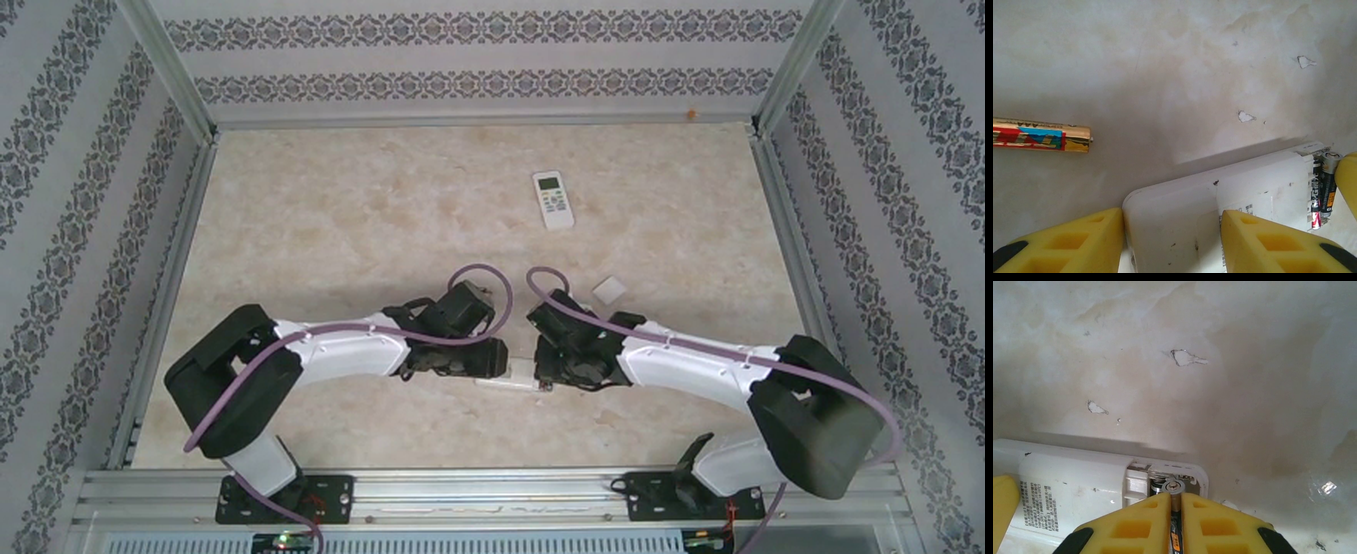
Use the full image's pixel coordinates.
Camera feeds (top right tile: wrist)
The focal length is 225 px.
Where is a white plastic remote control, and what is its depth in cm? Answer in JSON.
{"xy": [1184, 226], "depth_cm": 9.1}
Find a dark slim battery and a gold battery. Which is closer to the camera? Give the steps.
Dark slim battery: pixel (1329, 182), depth ≈ 12.3 cm
Gold battery: pixel (1041, 138), depth ≈ 7.3 cm
Depths: 7.3 < 12.3
Answer: gold battery
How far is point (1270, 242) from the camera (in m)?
0.072
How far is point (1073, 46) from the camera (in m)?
0.081
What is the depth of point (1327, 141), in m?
0.145
